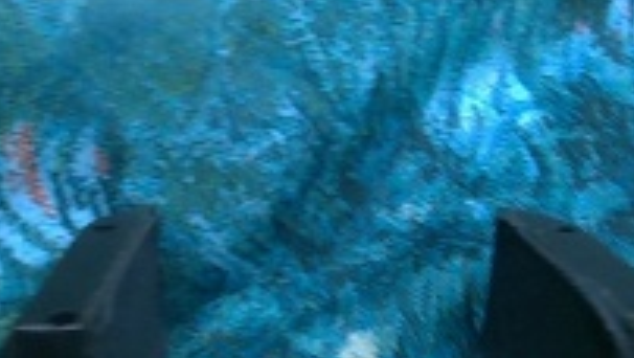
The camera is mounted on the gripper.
What is the depth value of the teal patterned cloth @ (331, 161)?
Answer:
10.4 centimetres
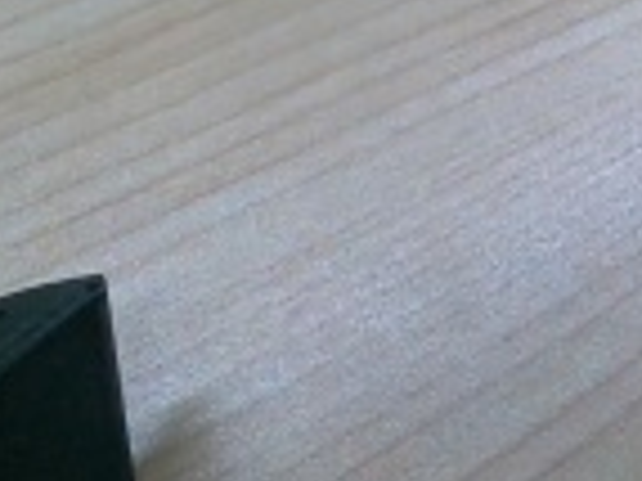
What is the depth value of pixel (258, 182)?
Answer:
11.6 centimetres
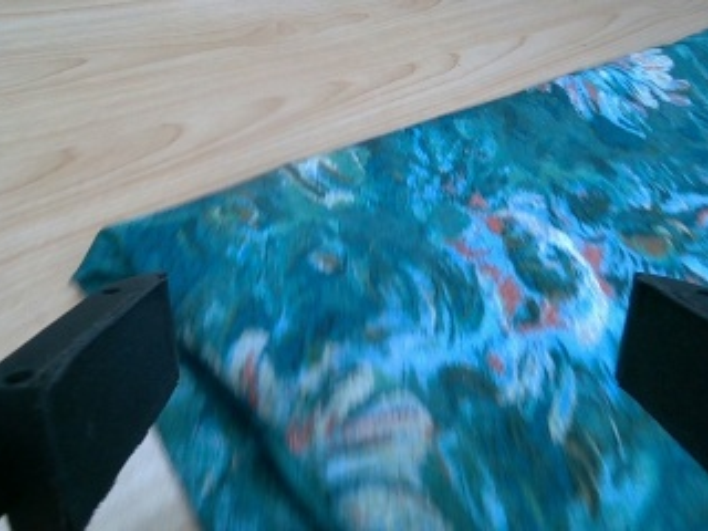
What is the depth value of pixel (295, 313)?
Answer:
13.3 centimetres
